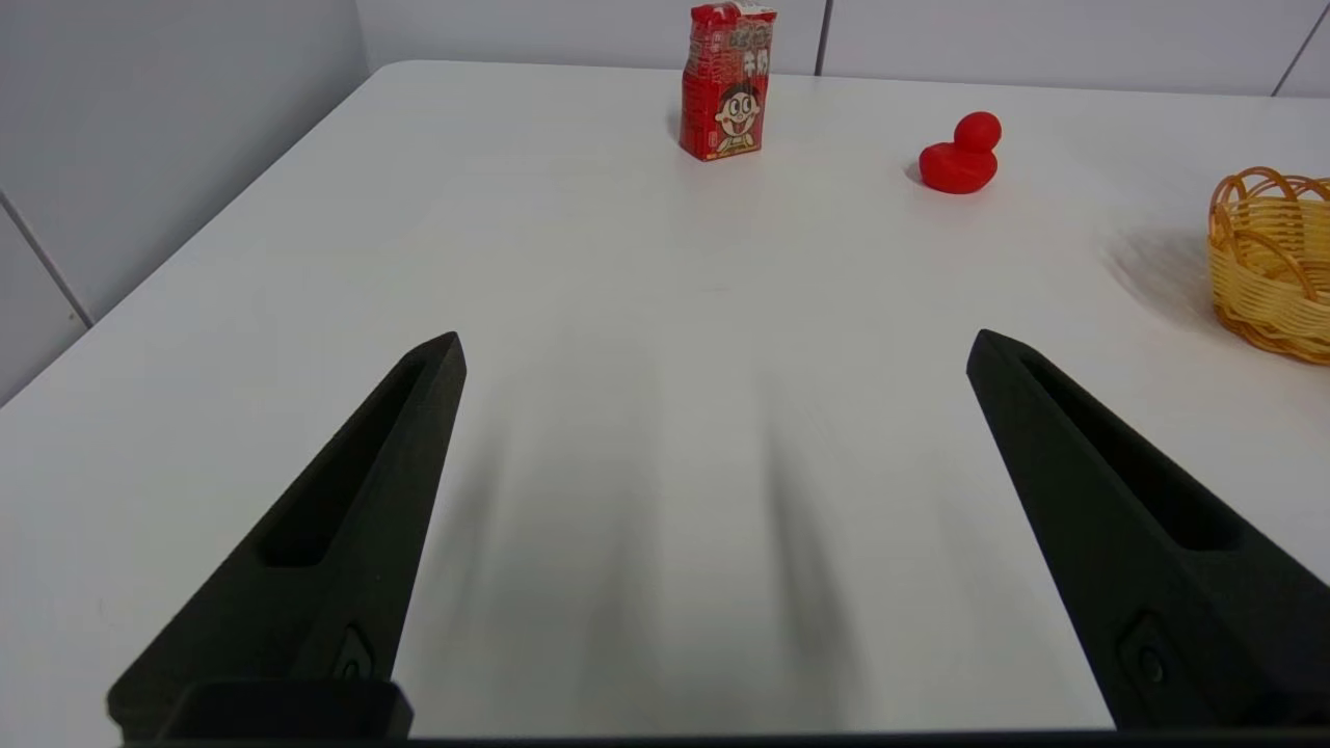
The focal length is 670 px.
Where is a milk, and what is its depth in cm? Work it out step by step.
Location: (727, 81)
Edges: (683, 76), (767, 86)
Size in pixels = sqrt((767 - 683)**2 + (86 - 76)**2) = 85 px
Actual size ~ 5.5 cm
Depth = focal length * actual size / size in pixels = 670 * 5.5 / 85 = 43.4 cm
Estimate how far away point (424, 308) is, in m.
0.309
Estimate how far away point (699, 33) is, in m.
0.394
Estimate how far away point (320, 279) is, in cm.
32.2
